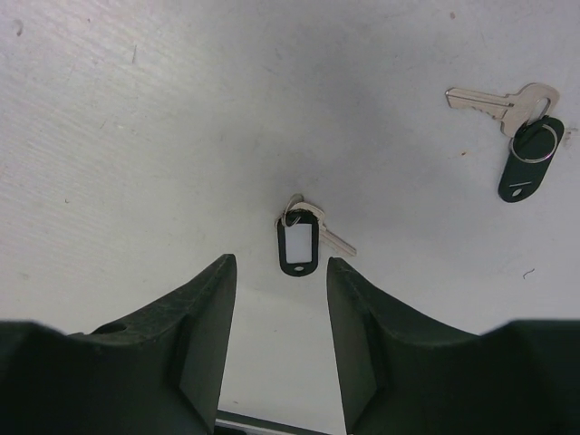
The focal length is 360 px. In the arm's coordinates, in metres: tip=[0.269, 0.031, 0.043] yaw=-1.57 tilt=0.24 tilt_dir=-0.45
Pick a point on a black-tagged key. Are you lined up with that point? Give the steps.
Black-tagged key: at (535, 144)
Spot straight below the gripper: (273, 204)
Offset right in the picture ≈ 0.124 m
Offset up in the picture ≈ 0.032 m
Picture right, in the arm's axes = (cos(yaw), sin(yaw)) = (cos(-1.57), sin(-1.57)) = (0.001, -1.000)
Picture up, in the arm's axes = (-sin(yaw), cos(yaw)) = (1.000, 0.001)
Move = offset right · picture right + offset up · picture up = 0.124 · (0.001, -1.000) + 0.032 · (1.000, 0.001) = (0.032, -0.124) m
Target = tip + move = (0.269, 0.031) + (0.032, -0.124) = (0.301, -0.093) m
Distance to move = √(0.032² + (-0.124)²) = 0.128 m
Lined up (within 0.02 m)? 0.128 ≥ 0.02, so no
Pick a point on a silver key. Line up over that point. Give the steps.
Silver key: at (512, 109)
Spot straight below the gripper: (273, 204)
Offset right in the picture ≈ 0.108 m
Offset up in the picture ≈ 0.048 m
Picture right, in the arm's axes = (cos(yaw), sin(yaw)) = (cos(-1.57), sin(-1.57)) = (0.001, -1.000)
Picture up, in the arm's axes = (-sin(yaw), cos(yaw)) = (1.000, 0.001)
Move = offset right · picture right + offset up · picture up = 0.108 · (0.001, -1.000) + 0.048 · (1.000, 0.001) = (0.048, -0.108) m
Target = tip + move = (0.269, 0.031) + (0.048, -0.108) = (0.317, -0.077) m
Distance to move = √(0.048² + (-0.108)²) = 0.118 m
Already lined up (within 0.02 m)? 0.118 ≥ 0.02, so no
